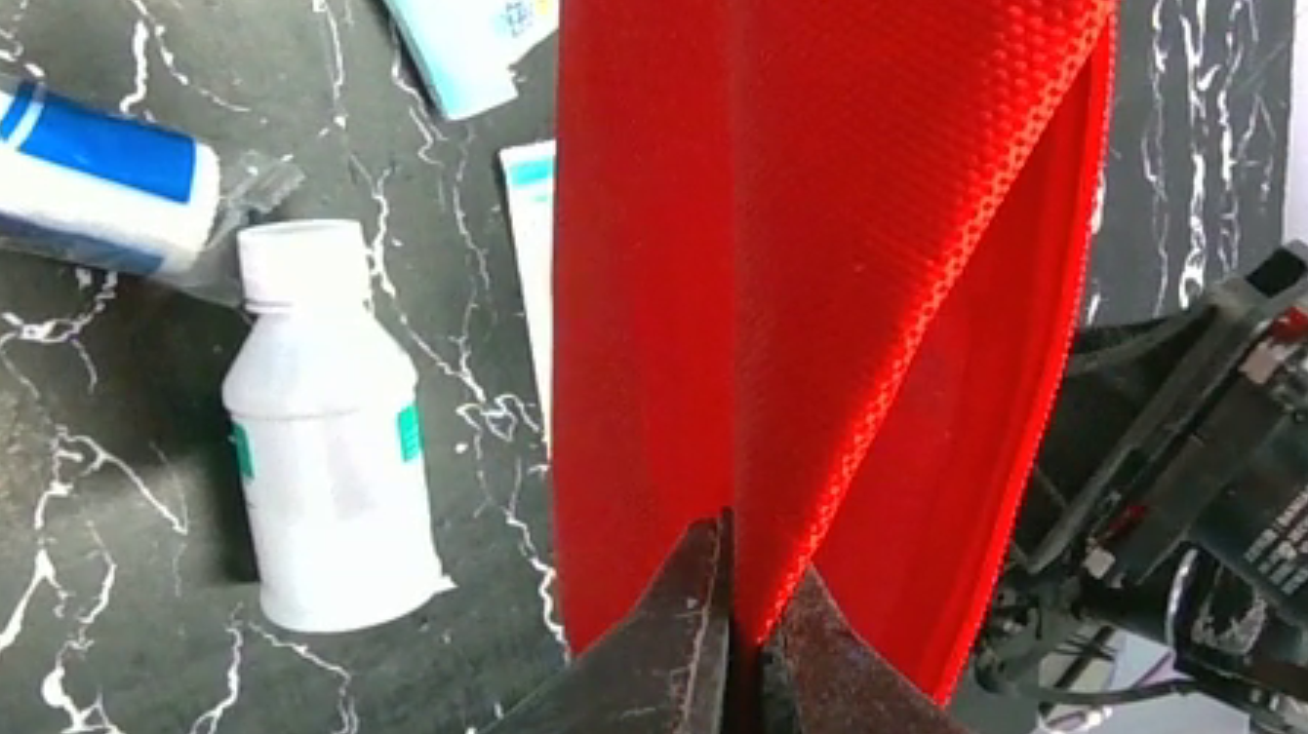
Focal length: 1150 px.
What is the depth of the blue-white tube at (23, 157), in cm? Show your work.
True span ≈ 3.3 cm
Opposite edges: (4, 243), (40, 86)
Span in pixels = √((40 - 4)² + (243 - 86)²) = 161 px
Distance from the camera = focal length × true span / span in pixels = 1150 × 3.3 / 161 = 23.6 cm
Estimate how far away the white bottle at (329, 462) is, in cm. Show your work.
True span ≈ 10.0 cm
Opposite edges: (296, 223), (353, 626)
Span in pixels = √((353 - 296)² + (626 - 223)²) = 407 px
Distance from the camera = focal length × true span / span in pixels = 1150 × 10.0 / 407 = 28.3 cm
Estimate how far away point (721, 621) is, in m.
0.11
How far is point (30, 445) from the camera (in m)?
0.27
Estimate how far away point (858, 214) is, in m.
0.09
